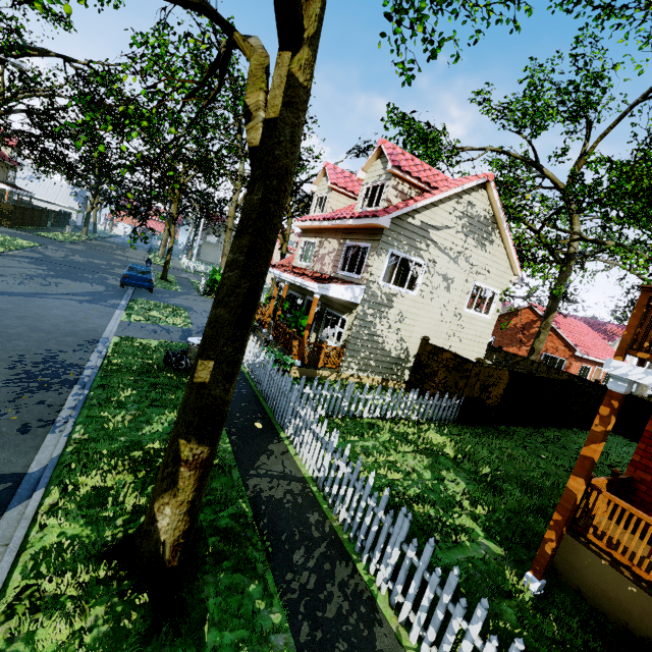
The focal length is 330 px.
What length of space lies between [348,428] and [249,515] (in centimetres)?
430

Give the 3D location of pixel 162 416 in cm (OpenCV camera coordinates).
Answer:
(-360, 198, 717)

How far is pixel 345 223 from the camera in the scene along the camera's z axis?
44.3 feet

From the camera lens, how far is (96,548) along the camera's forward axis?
156 inches

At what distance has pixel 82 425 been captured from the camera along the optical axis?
6.23 m

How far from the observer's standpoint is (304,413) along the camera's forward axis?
23.7 feet

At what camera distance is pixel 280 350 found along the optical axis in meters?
13.4

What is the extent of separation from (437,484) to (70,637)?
259 inches

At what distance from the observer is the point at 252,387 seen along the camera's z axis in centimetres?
1004

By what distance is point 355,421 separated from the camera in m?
9.44

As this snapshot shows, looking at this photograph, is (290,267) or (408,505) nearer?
(408,505)

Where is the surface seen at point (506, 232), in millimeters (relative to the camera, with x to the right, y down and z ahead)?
(8026, -4137, 14469)

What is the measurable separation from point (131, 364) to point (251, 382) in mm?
3409

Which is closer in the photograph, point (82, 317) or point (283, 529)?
point (283, 529)

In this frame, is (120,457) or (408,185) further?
(408,185)

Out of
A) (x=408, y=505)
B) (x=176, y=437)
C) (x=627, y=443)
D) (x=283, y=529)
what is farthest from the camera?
(x=627, y=443)

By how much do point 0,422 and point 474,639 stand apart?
769cm

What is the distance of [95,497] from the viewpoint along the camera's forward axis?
464cm

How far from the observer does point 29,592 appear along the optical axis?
3.39m

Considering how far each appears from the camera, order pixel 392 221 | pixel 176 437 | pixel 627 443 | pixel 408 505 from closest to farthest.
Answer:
1. pixel 176 437
2. pixel 408 505
3. pixel 392 221
4. pixel 627 443

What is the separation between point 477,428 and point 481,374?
6.83ft

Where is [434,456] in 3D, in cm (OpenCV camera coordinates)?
(286, 345, 860)

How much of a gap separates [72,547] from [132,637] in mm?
1381
